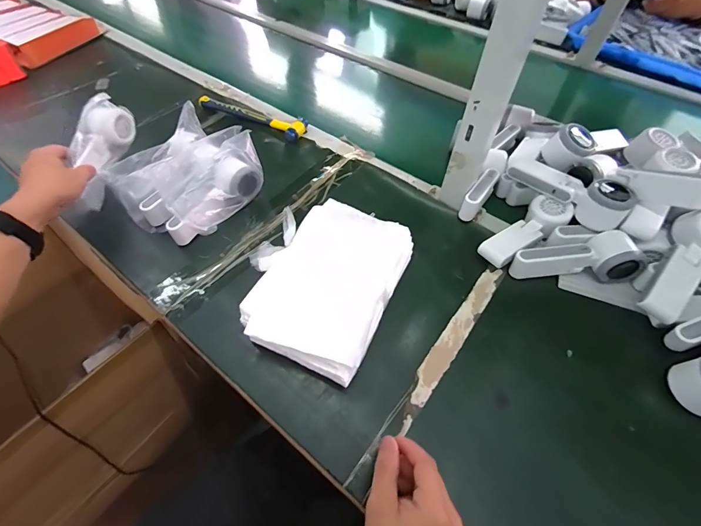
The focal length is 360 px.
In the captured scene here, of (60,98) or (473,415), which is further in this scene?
(60,98)

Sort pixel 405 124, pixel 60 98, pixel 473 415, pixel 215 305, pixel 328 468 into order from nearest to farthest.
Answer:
1. pixel 328 468
2. pixel 215 305
3. pixel 473 415
4. pixel 60 98
5. pixel 405 124

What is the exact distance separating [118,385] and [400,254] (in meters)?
0.48

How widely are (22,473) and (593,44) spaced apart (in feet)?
4.60

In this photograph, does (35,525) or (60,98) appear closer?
(35,525)

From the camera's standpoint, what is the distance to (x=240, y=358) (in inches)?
17.54

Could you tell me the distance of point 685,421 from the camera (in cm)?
41.6

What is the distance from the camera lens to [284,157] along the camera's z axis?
667 mm

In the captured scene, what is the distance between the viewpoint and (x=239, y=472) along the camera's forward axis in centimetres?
57.4

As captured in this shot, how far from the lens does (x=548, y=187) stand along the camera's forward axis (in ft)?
1.73

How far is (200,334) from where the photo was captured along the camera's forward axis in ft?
1.50

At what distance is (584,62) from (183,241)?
3.426 feet

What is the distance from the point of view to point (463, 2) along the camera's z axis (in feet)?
3.46

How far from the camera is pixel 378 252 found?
483mm

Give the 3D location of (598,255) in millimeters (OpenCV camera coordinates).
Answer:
(336, -11, 489)

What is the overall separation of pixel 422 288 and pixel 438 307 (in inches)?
1.46

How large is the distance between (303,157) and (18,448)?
59.5cm

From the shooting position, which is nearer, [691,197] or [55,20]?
[691,197]

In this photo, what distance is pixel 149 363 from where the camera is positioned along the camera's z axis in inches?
22.99

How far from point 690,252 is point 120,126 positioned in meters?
0.84

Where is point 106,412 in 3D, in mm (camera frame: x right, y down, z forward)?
(-387, 237, 563)

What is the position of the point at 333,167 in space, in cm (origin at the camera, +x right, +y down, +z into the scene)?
(-3.1, -17.2, 63.2)

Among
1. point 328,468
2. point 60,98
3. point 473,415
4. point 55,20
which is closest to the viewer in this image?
point 328,468
